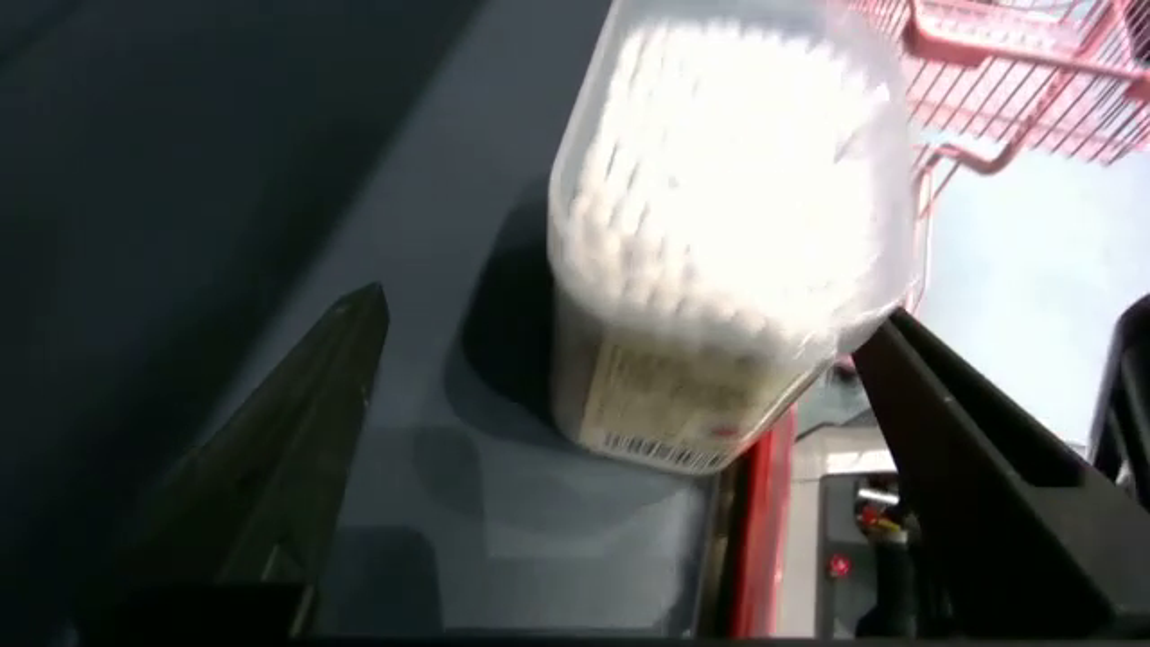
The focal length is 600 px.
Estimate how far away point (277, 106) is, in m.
0.217
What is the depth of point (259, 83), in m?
0.223
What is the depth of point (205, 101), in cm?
21.9
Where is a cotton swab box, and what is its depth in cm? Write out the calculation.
Pixel: (717, 234)
Edge pixels: (547, 237), (911, 237)
Size in the image = 911 - 547 = 364 px
Real size ~ 6.4 cm
Distance from the camera = focal length * real size / size in the image = 600 * 6.4 / 364 = 10.5 cm
